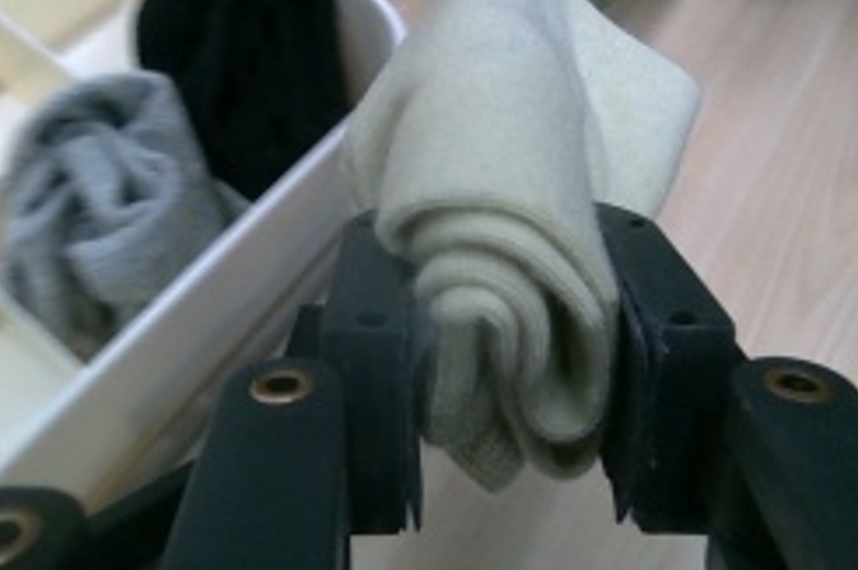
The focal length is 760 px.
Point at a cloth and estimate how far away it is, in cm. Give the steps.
Location: (110, 222)
Opposite edges: (8, 291), (184, 116)
Apparent span = √((184 - 8)² + (291 - 116)²) = 248 px
Real span ≈ 5.7 cm
Distance from the camera = focal length · real span / apparent span = 760 · 5.7 / 248 = 17.5 cm
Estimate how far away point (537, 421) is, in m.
0.084
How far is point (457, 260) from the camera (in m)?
0.082
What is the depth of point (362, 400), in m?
0.075
